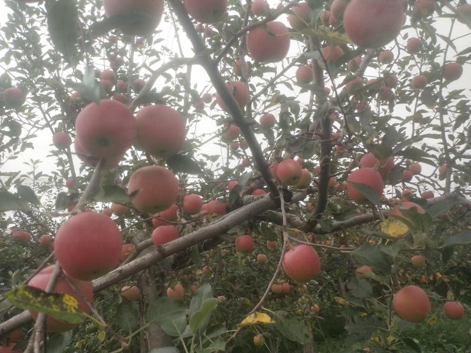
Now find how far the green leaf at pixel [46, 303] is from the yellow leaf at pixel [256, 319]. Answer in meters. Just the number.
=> 0.344
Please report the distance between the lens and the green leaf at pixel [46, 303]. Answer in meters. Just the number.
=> 0.439
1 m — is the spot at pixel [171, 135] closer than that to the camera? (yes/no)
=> Yes
